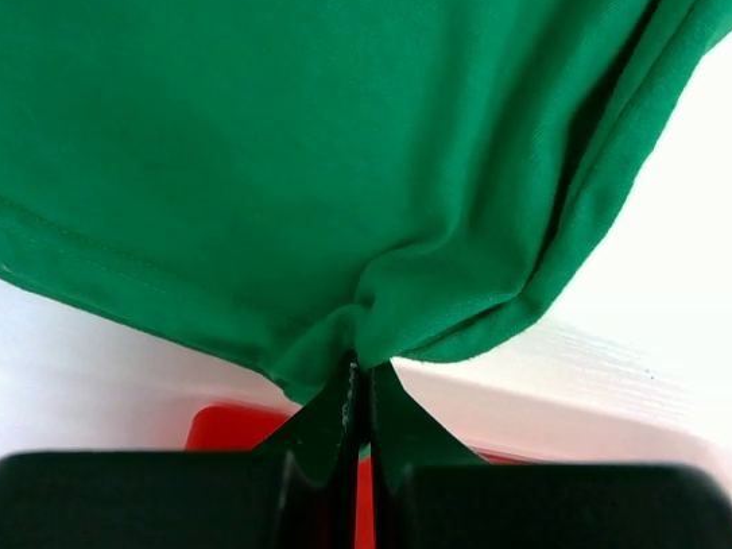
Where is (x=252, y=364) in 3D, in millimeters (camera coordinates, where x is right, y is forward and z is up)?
(-37, 171, -29)

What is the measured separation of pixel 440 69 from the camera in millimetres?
120

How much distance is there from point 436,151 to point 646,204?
62 millimetres

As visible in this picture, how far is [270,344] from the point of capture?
0.544ft

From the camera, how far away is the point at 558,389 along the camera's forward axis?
0.627ft

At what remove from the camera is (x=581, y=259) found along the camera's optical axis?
143 millimetres

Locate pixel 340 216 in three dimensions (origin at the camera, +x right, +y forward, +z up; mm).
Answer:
(-7, 143, 15)

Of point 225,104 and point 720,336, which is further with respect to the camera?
point 720,336

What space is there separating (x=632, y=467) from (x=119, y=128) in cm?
12.9

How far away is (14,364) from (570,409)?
19.7cm

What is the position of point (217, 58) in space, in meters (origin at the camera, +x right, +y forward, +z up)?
(-0.033, 0.118, 0.047)

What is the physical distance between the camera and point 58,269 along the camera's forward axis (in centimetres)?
14.6

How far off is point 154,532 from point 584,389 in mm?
188

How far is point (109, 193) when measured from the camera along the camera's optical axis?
0.447ft

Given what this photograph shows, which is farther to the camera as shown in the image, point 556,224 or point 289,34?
point 556,224

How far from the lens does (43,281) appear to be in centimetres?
14.8

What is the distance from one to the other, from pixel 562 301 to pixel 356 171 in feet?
0.258

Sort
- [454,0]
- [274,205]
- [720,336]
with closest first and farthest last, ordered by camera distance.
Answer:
[454,0] → [274,205] → [720,336]

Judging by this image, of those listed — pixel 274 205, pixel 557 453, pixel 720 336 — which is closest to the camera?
pixel 274 205

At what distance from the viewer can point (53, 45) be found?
114 mm

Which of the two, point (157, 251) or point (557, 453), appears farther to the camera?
point (557, 453)

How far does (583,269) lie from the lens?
0.157 meters

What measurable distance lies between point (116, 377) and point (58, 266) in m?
0.048
